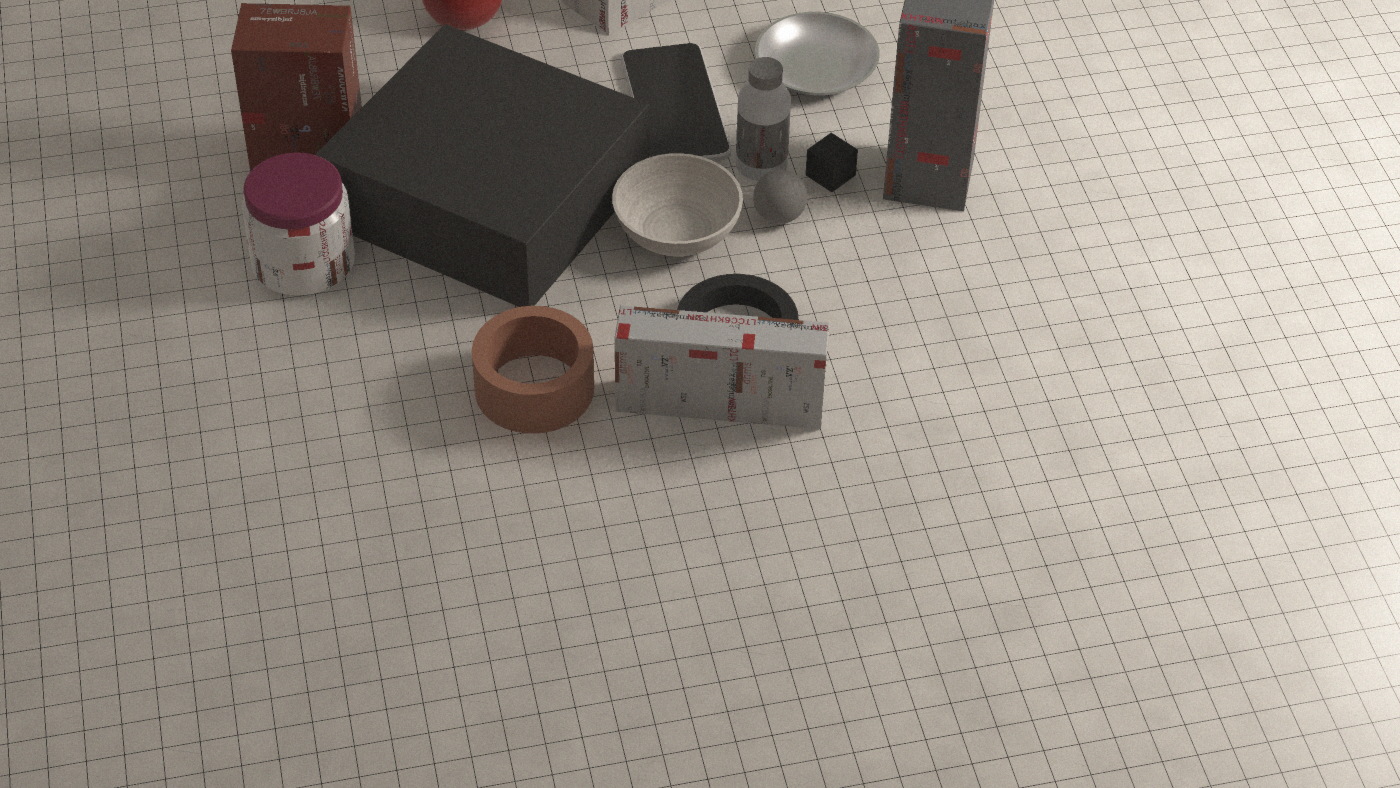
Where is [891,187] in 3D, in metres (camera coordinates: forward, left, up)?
(2.270, -0.171, 0.185)

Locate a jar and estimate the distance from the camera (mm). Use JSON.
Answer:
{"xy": [298, 224], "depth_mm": 2128}

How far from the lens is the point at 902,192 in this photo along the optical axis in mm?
2272

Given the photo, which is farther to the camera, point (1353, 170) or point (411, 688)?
point (1353, 170)

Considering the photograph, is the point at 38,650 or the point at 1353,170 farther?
the point at 1353,170

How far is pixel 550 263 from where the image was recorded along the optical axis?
7.164ft

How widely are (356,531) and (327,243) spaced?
27.6 centimetres

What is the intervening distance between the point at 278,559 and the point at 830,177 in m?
0.619

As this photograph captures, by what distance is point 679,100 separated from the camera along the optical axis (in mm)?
2357

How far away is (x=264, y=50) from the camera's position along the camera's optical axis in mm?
2169

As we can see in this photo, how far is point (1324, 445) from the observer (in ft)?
6.875

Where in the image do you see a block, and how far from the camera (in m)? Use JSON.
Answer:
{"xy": [831, 162], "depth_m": 2.268}

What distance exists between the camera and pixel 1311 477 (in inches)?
81.58

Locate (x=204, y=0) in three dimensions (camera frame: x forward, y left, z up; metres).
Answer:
(2.457, 0.479, 0.380)

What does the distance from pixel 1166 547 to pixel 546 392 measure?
51.2 centimetres

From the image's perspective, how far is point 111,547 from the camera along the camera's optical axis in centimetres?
200.5

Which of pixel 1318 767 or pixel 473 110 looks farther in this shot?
pixel 473 110

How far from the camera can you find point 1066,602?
198.3 centimetres

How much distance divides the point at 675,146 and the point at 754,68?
12.6 centimetres
